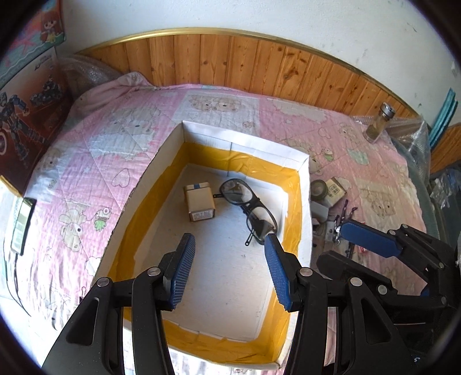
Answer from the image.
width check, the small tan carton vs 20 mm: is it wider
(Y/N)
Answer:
Y
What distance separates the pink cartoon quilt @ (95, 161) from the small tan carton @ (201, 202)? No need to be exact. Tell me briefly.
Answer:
The distance is about 321 mm.
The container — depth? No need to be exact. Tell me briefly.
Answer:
Close to 252 mm.
